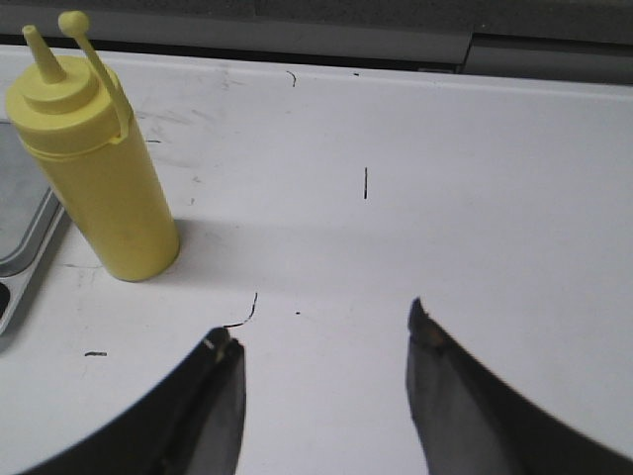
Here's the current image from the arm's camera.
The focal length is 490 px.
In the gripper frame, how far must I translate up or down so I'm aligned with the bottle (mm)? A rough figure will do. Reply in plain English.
Go 35 mm up.
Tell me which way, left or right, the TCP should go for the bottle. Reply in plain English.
From what I can see, left.
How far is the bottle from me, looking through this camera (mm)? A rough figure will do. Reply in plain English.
Its depth is about 258 mm.
